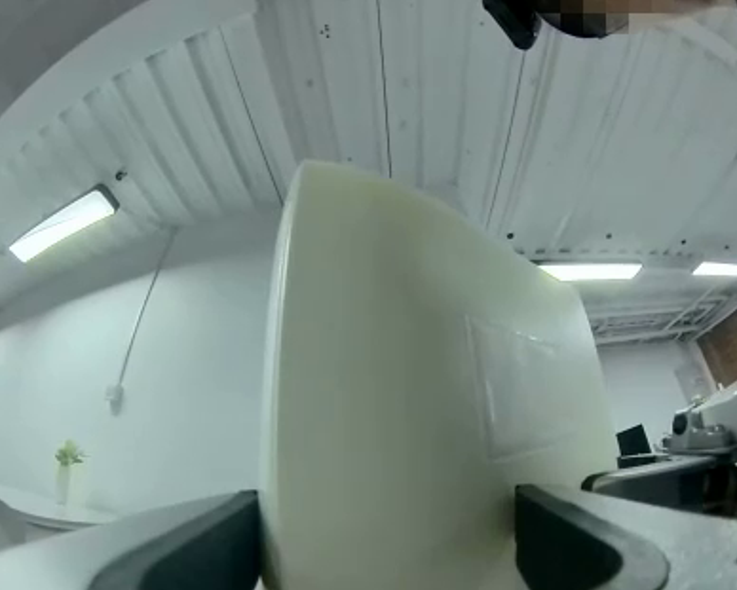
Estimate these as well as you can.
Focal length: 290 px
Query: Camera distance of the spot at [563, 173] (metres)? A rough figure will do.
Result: ~1.9 m.
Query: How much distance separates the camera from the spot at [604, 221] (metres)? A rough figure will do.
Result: ~2.2 m.
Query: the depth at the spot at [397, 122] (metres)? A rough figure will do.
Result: ~1.6 m.
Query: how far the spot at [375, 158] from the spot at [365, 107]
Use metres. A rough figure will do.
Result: ~0.3 m.
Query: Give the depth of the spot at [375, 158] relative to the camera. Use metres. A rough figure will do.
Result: ~1.8 m.
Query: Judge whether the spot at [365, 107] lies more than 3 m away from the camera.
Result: No.
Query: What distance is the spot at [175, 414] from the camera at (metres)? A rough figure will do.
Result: ~1.2 m.
